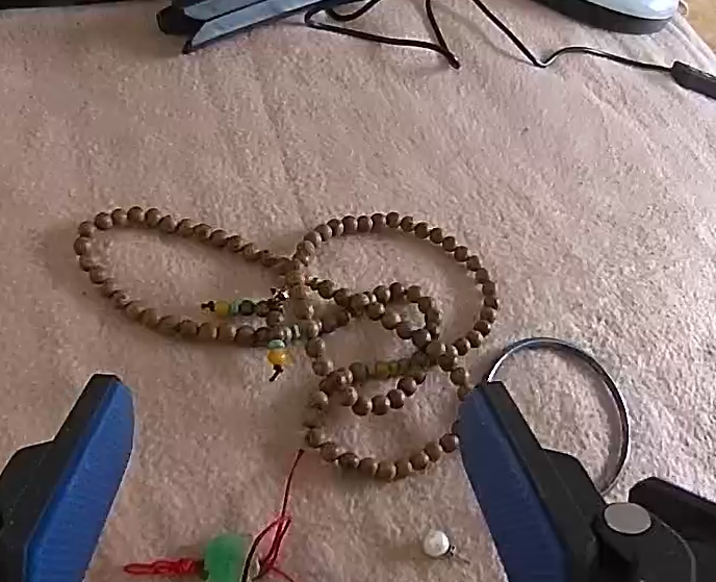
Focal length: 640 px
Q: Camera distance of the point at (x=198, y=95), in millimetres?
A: About 270 millimetres.
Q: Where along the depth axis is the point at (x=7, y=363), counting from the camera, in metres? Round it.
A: Roughly 0.19 metres.
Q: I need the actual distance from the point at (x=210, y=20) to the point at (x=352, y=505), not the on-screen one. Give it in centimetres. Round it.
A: Around 22 centimetres.
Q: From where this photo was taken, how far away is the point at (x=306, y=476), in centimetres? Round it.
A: 20 centimetres from the camera.
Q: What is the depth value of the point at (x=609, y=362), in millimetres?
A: 259 millimetres.
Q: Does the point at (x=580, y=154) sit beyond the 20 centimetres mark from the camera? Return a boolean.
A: true
